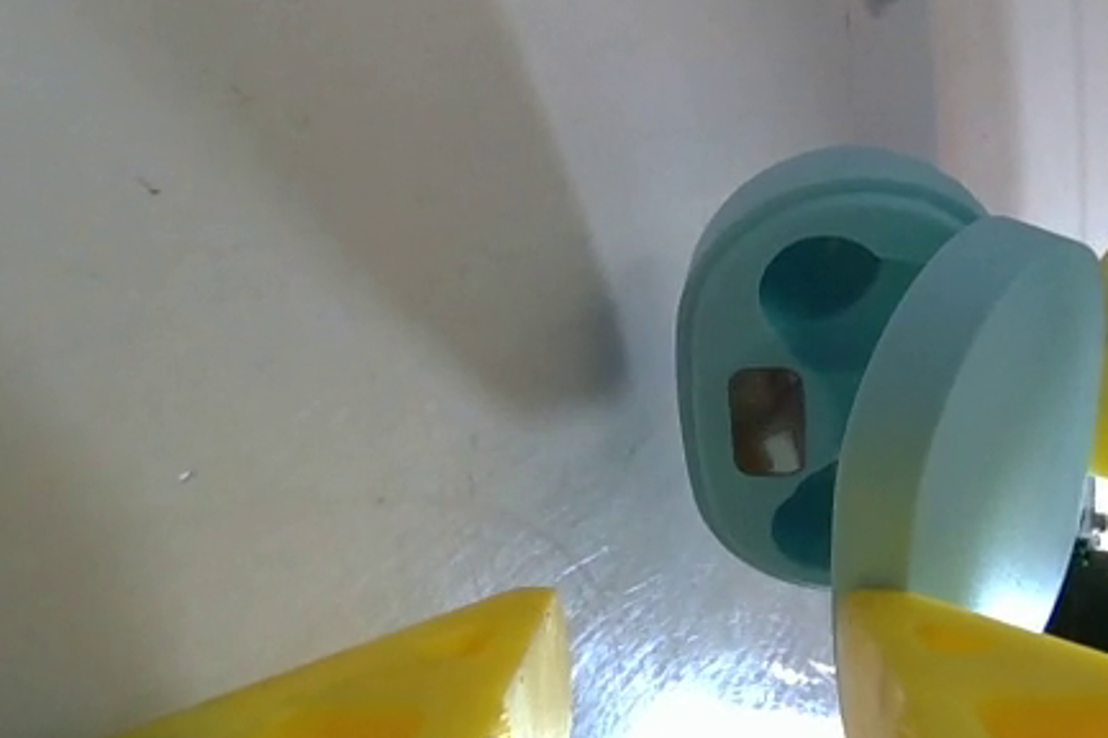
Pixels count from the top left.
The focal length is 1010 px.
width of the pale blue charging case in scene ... 2 in
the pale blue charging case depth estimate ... 4 in
